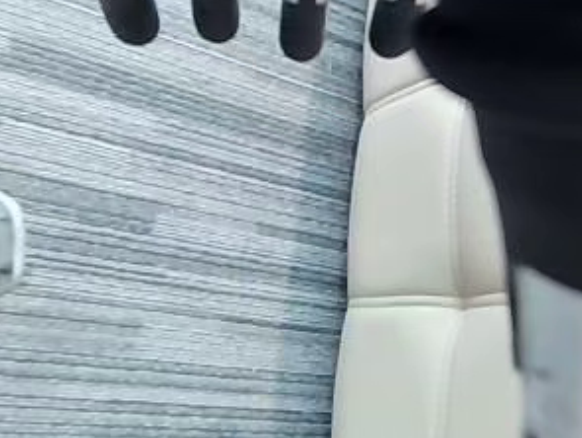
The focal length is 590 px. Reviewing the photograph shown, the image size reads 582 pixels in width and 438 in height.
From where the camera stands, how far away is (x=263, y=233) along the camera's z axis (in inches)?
23.38

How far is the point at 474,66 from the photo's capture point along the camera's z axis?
0.058 meters

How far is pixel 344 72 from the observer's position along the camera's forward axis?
2.111 feet

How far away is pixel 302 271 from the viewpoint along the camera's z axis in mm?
612

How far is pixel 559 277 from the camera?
0.211 feet

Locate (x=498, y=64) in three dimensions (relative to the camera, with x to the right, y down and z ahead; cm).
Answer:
(2.0, -1.5, 5.6)

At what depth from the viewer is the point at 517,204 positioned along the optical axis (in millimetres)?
64

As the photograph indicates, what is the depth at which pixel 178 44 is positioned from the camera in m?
0.564

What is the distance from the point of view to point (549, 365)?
0.233ft

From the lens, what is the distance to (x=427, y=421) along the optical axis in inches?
17.87

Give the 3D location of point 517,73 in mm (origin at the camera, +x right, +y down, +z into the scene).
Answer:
(21, -14, 55)
